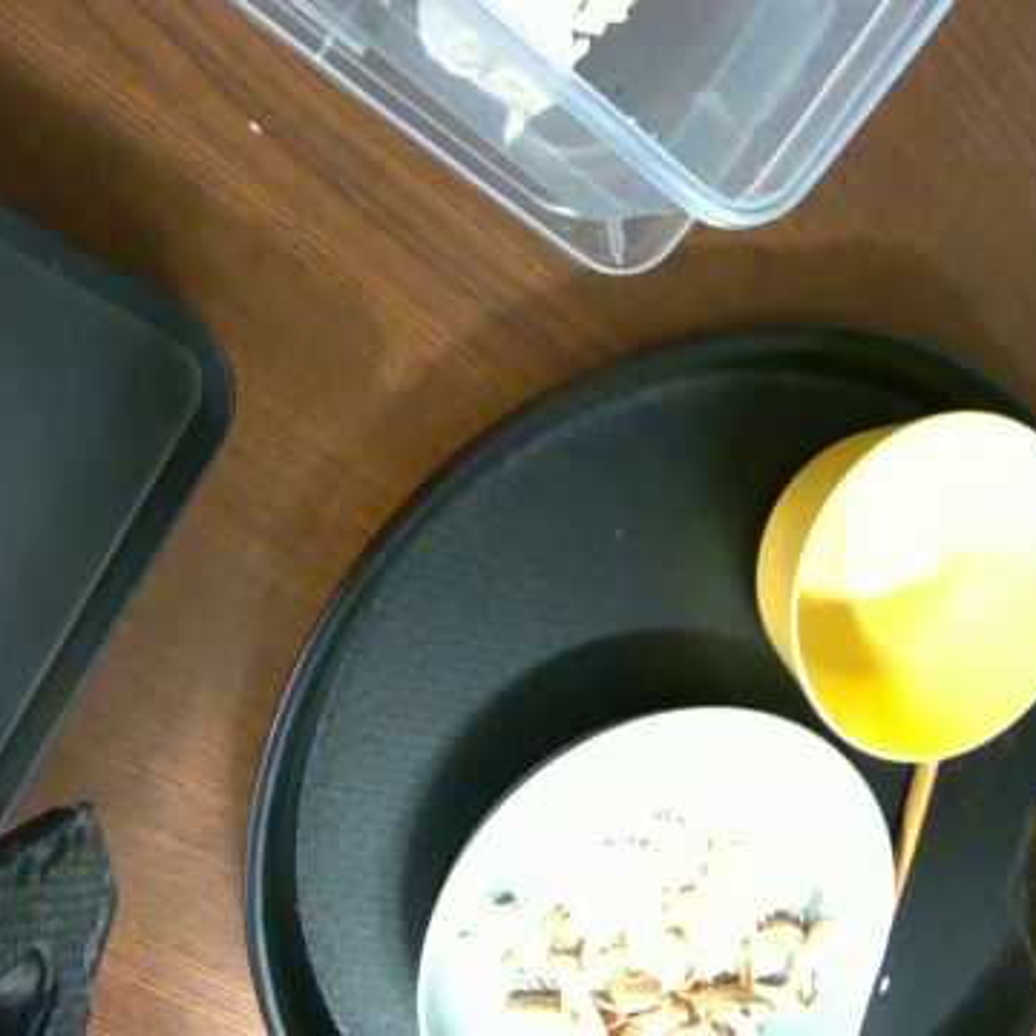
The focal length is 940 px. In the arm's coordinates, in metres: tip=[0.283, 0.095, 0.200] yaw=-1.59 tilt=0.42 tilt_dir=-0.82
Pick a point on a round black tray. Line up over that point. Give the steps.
Round black tray: pixel (542, 614)
Going straight down, the gripper lands at: (362, 518)
Offset right in the picture ≈ 0.059 m
Offset up in the picture ≈ -0.036 m
Picture right, in the arm's axes = (cos(yaw), sin(yaw)) = (cos(-1.59), sin(-1.59)) = (-0.019, -1.000)
Picture up, in the arm's axes = (-sin(yaw), cos(yaw)) = (1.000, -0.019)
Move = offset right · picture right + offset up · picture up = 0.059 · (-0.019, -1.000) + (-0.036) · (1.000, -0.019) = (-0.037, -0.058) m
New position = tip + move = (0.283, 0.095) + (-0.037, -0.058) = (0.246, 0.037) m
Distance to move = √((-0.037)² + (-0.058)²) = 0.069 m
Already lined up (within 0.02 m)? 0.069 ≥ 0.02, so no
